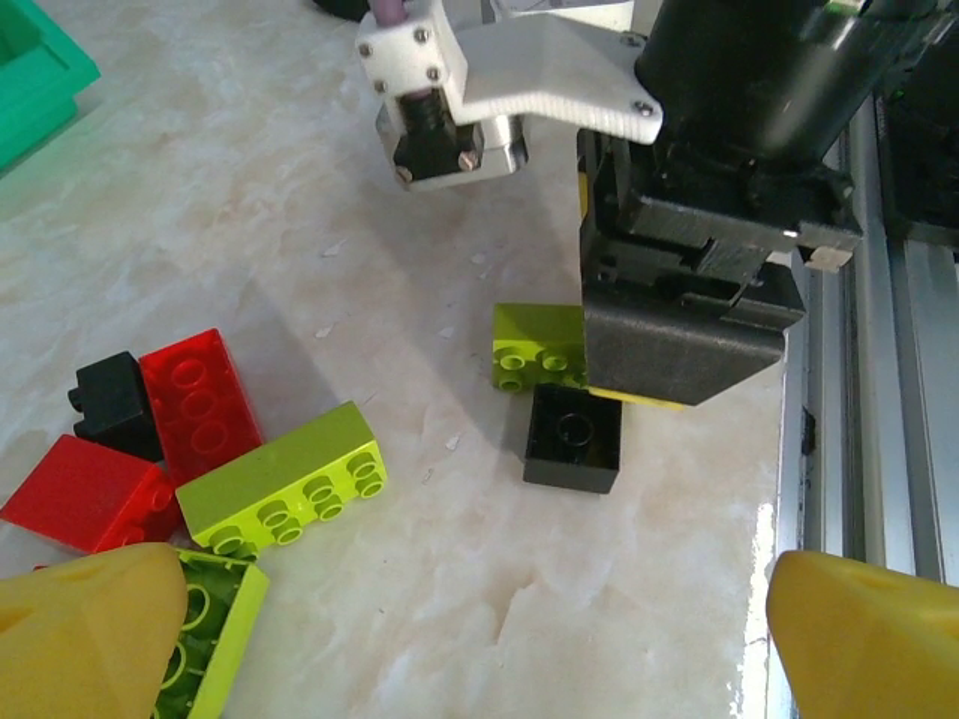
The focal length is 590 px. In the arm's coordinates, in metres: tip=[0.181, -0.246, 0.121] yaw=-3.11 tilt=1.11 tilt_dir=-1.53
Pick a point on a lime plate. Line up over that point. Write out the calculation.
Lime plate: pixel (210, 629)
Spot straight below the gripper: (479, 692)
Error right in the picture ≈ -0.080 m
Error up in the picture ≈ 0.014 m
Picture right, in the arm's axes = (cos(yaw), sin(yaw)) = (cos(-3.11), sin(-3.11)) = (-1.000, -0.032)
Picture up, in the arm's axes = (-sin(yaw), cos(yaw)) = (0.032, -1.000)
Move = error right * picture right + error up * picture up = -0.080 * (-1.000, -0.032) + 0.014 * (0.032, -1.000) = (0.080, -0.011) m
Target = tip + move = (0.181, -0.246) + (0.080, -0.011) = (0.261, -0.257) m
Length of the move = sqrt(0.080^2 + (-0.011)^2) = 0.081 m
Lined up before moving (within 0.02 m)? 0.081 >= 0.02, so no
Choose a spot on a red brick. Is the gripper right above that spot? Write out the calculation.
Red brick: pixel (200, 400)
Spot straight below the gripper: (479, 692)
Error right in the picture ≈ -0.104 m
Error up in the picture ≈ 0.094 m
Picture right, in the arm's axes = (cos(yaw), sin(yaw)) = (cos(-3.11), sin(-3.11)) = (-1.000, -0.032)
Picture up, in the arm's axes = (-sin(yaw), cos(yaw)) = (0.032, -1.000)
Move = error right * picture right + error up * picture up = -0.104 * (-1.000, -0.032) + 0.094 * (0.032, -1.000) = (0.107, -0.091) m
Target = tip + move = (0.181, -0.246) + (0.107, -0.091) = (0.288, -0.337) m
Length of the move = sqrt(0.107^2 + (-0.091)^2) = 0.140 m
Lined up (within 0.02 m)? 0.140 >= 0.02, so no
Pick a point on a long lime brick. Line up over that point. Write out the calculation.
Long lime brick: pixel (285, 480)
Spot straight below the gripper: (479, 692)
Error right in the picture ≈ -0.061 m
Error up in the picture ≈ 0.056 m
Picture right, in the arm's axes = (cos(yaw), sin(yaw)) = (cos(-3.11), sin(-3.11)) = (-1.000, -0.032)
Picture up, in the arm's axes = (-sin(yaw), cos(yaw)) = (0.032, -1.000)
Move = error right * picture right + error up * picture up = -0.061 * (-1.000, -0.032) + 0.056 * (0.032, -1.000) = (0.063, -0.054) m
Target = tip + move = (0.181, -0.246) + (0.063, -0.054) = (0.244, -0.300) m
Length of the move = sqrt(0.063^2 + (-0.054)^2) = 0.083 m
Lined up before moving (within 0.02 m)? 0.083 >= 0.02, so no
